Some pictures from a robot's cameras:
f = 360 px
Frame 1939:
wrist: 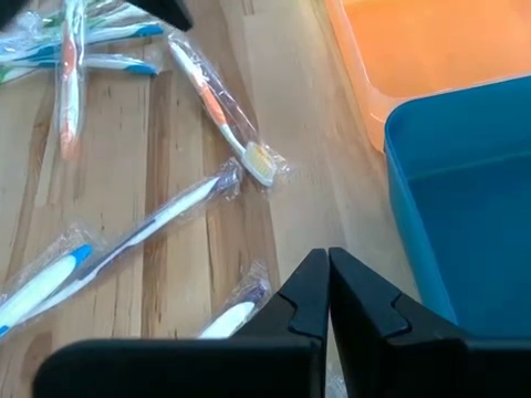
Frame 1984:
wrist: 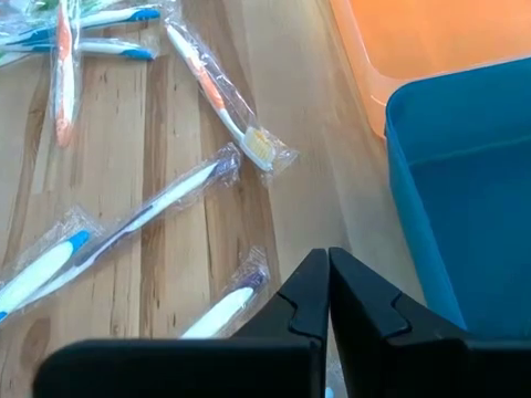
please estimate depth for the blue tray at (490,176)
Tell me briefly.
20.6 cm or so.
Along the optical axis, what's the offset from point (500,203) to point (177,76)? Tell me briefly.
Roughly 10.1 cm farther from the camera.
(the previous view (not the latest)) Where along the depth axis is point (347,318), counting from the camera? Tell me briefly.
Its depth is about 7.7 cm.
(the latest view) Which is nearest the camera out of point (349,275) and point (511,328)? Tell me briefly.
Point (349,275) sits closer.
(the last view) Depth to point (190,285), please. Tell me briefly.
Point (190,285) sits about 21.9 cm away.
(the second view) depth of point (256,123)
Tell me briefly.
I'd say 26.2 cm.
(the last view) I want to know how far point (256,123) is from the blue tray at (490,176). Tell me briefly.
Estimated: 15.9 cm.
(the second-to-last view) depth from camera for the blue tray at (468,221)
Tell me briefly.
Estimated at 20.4 cm.
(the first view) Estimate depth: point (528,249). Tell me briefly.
Its depth is about 18.9 cm.
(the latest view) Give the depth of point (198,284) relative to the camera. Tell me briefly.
It's about 21.8 cm away.
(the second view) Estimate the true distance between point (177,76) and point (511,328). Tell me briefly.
~28.7 cm
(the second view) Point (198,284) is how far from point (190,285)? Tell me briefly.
They're about 0.5 cm apart.
